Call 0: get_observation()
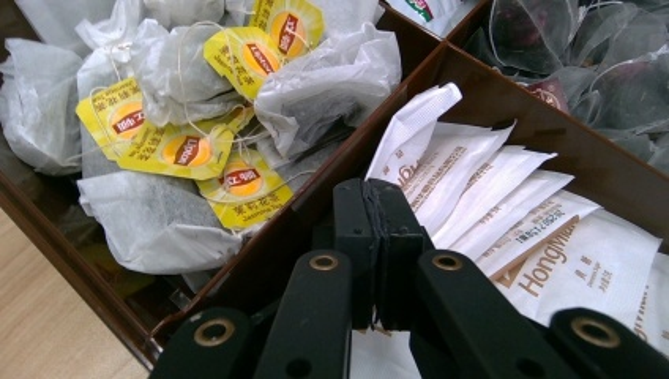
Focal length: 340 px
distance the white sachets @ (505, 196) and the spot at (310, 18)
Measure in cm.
Looks like 9.2 centimetres.
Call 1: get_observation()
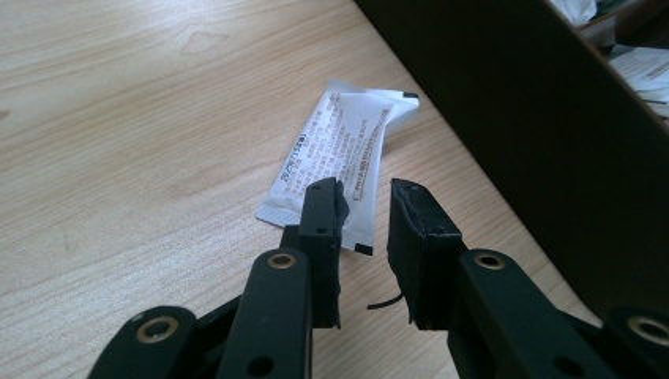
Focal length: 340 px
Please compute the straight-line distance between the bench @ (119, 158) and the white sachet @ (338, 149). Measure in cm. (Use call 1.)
It comes to 8.0 centimetres.
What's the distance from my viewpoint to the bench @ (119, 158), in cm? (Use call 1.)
I'd estimate 12.2 centimetres.
